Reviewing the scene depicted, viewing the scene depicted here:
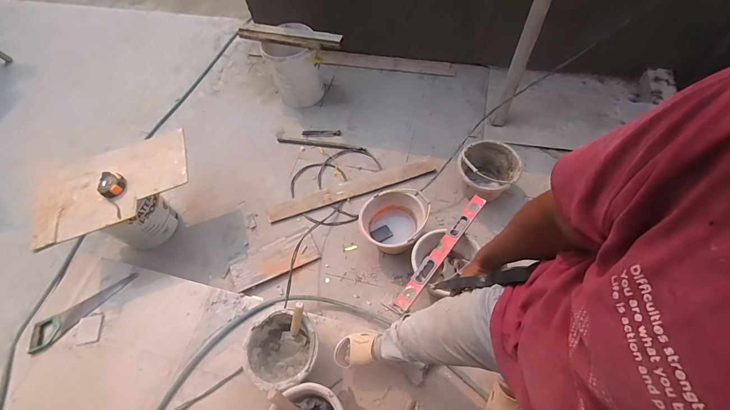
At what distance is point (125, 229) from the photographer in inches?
59.06

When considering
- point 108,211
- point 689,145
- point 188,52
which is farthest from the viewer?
point 188,52

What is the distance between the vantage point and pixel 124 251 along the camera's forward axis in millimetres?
1516

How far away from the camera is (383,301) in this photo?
1.387 meters

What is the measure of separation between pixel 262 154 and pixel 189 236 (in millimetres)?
557

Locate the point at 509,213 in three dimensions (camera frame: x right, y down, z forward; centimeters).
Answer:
(70.1, 4.2, 158.4)

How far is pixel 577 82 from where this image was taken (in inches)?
75.90

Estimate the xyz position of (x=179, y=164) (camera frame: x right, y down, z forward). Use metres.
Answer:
(-0.761, -0.164, 1.341)

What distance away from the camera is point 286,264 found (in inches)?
57.13

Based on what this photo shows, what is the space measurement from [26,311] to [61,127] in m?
0.982

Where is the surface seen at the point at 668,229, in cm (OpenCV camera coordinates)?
(18.1, 1.5, 19.5)

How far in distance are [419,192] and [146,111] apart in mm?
1756

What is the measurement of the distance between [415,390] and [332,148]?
1.203 meters

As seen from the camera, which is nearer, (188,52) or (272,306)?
(272,306)

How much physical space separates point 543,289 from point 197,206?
165.3cm

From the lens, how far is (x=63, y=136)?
1824mm

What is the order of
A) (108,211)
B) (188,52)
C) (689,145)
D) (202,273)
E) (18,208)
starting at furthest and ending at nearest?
(188,52), (18,208), (202,273), (108,211), (689,145)

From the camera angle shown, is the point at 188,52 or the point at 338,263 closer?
the point at 338,263

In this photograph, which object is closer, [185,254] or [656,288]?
[656,288]

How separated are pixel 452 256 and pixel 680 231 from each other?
51.02 inches

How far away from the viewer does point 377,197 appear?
1.448m

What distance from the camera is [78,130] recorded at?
6.008 feet

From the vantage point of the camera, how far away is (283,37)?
5.424 ft
